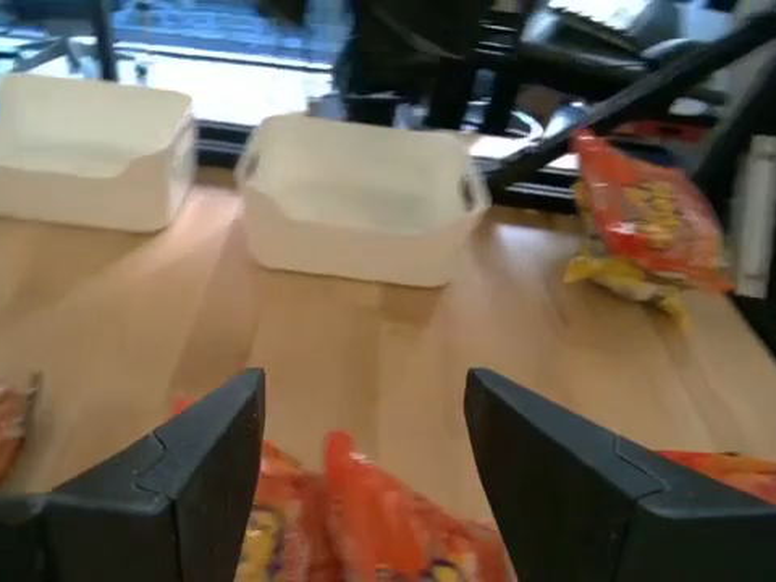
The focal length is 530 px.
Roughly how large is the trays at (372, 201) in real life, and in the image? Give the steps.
True span ≈ 18.7 cm
Opposite edges: (238, 186), (482, 215)
Apparent span = sqrt((482 - 238)^2 + (215 - 186)^2) = 246 px
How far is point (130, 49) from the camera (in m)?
3.04
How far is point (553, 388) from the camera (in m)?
0.38
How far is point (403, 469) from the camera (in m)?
0.32
